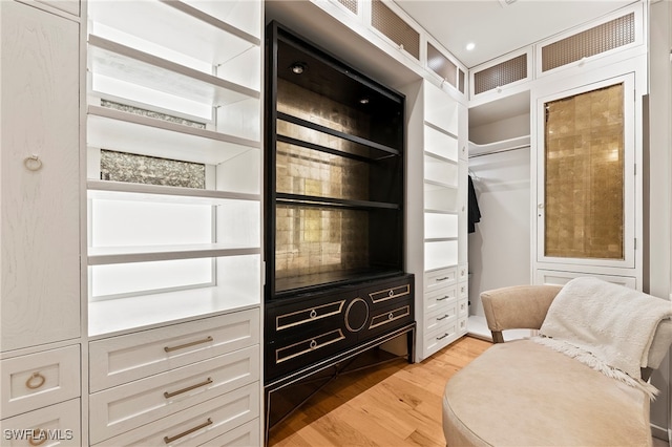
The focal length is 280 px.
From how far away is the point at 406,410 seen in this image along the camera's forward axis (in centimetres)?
174

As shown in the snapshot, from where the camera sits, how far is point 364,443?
4.84 ft

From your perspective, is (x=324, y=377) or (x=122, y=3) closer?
(x=122, y=3)

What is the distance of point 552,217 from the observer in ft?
7.82

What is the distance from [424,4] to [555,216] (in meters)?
1.97

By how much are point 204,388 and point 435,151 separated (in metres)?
2.50

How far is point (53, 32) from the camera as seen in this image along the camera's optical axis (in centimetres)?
90

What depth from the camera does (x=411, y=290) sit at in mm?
2332

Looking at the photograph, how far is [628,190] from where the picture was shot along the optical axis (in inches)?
79.0

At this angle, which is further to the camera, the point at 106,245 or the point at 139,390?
the point at 106,245

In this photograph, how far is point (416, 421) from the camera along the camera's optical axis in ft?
5.39

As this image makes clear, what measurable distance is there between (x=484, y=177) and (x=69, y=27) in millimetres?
3530

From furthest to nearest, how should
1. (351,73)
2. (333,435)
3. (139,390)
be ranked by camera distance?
(351,73) > (333,435) > (139,390)

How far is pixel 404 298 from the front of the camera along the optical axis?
2275mm

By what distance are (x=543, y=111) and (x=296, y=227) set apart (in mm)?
2324

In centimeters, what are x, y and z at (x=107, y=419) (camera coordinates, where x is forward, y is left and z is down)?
(98, 79, 68)

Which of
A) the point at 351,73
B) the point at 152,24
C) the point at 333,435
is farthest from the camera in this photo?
the point at 351,73

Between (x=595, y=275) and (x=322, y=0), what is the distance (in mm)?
2657

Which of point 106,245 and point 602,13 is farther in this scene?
point 602,13

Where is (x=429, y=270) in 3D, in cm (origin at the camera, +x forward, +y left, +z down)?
(240, -79, 39)

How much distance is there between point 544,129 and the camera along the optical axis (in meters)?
2.43

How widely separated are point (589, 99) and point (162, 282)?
10.7 ft

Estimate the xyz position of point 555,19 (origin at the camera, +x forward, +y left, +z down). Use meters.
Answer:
(2.22, -1.72, -1.59)
